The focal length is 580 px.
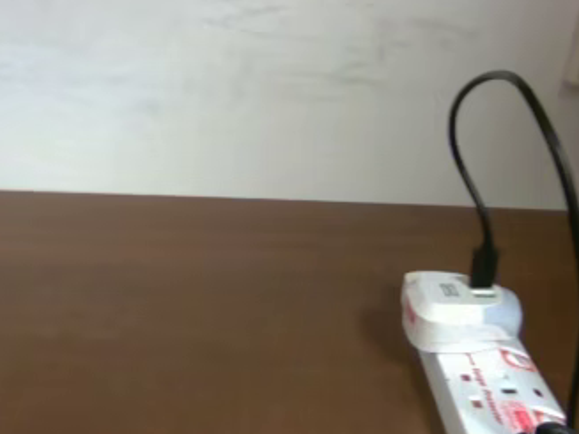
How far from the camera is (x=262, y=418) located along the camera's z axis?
0.34 metres

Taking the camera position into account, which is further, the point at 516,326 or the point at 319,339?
the point at 319,339

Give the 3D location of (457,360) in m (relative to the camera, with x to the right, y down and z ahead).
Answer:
(0.105, 0.090, 0.364)

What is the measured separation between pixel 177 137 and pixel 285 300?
0.24m

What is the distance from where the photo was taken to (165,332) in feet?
1.34

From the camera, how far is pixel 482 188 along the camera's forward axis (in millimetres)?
650

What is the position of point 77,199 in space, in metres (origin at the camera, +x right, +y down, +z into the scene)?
(-0.230, -0.019, 0.609)

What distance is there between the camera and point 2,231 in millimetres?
534

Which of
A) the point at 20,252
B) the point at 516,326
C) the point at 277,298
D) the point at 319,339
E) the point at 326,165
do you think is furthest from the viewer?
the point at 326,165

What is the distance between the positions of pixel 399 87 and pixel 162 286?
1.031ft

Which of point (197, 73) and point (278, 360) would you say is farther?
point (197, 73)

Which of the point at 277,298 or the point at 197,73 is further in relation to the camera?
the point at 197,73

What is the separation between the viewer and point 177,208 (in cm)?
60.7

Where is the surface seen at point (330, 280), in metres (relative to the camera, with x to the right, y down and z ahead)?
(0.034, 0.054, 0.491)

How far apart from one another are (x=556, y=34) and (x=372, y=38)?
18.0 centimetres

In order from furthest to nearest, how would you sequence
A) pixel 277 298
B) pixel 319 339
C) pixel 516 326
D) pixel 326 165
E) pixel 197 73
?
pixel 326 165, pixel 197 73, pixel 277 298, pixel 319 339, pixel 516 326

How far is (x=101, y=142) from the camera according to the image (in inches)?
23.78

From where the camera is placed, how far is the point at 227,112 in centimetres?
59.8

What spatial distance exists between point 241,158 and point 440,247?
224 mm

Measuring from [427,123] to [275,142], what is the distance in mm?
160

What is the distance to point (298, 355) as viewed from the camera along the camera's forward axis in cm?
39.7

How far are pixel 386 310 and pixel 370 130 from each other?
0.23 metres

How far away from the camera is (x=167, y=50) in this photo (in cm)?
56.8
